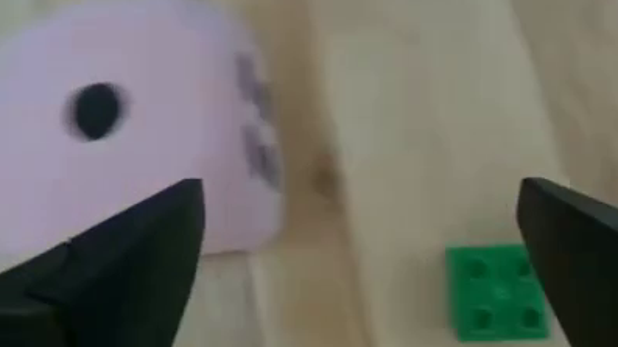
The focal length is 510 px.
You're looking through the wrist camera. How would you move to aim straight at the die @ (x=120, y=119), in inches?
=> left: 2.6 in; up: 0.3 in
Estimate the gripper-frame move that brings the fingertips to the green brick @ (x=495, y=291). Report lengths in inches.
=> right: 1.9 in; down: 2.3 in; forward: 1.7 in
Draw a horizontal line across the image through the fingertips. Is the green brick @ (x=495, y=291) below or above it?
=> below
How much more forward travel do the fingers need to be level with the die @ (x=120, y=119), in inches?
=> 1.3 in
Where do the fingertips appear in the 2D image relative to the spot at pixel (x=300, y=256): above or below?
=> above
